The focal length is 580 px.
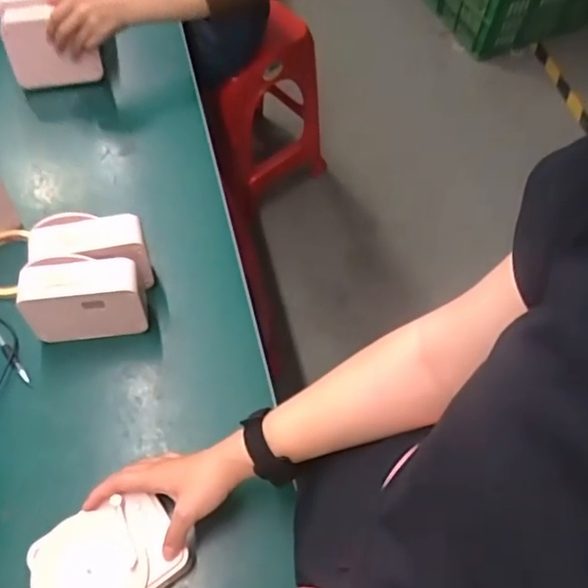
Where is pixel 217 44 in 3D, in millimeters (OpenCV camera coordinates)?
(-161, -511, 1203)

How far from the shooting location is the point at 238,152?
4.662 feet

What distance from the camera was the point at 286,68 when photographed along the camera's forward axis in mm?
1373

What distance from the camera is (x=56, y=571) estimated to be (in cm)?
49.9

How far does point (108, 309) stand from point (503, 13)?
1.75m

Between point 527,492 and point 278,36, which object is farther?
point 278,36

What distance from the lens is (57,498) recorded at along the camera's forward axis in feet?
1.86

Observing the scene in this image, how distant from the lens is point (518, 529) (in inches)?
9.07

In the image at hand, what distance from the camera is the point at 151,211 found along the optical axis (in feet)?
2.50

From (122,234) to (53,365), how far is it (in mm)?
173

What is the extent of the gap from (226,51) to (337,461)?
99.9 cm

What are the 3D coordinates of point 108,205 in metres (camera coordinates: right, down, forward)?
(-0.247, -0.116, 0.753)

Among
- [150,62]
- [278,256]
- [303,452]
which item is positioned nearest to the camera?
[303,452]

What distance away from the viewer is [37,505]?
56.1 cm

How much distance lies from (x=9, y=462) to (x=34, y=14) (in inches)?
24.02

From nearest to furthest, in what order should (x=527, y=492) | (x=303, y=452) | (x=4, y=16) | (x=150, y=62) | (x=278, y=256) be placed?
(x=527, y=492)
(x=303, y=452)
(x=4, y=16)
(x=150, y=62)
(x=278, y=256)

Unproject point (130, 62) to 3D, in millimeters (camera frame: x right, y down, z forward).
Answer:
(-252, -351, 877)

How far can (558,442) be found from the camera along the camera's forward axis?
0.747 feet

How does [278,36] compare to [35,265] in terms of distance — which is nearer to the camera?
[35,265]

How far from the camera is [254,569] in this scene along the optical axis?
1.872ft

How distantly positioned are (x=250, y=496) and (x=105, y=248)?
304mm

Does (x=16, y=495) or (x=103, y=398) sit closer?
(x=16, y=495)

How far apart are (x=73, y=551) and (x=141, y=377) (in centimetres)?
19.9
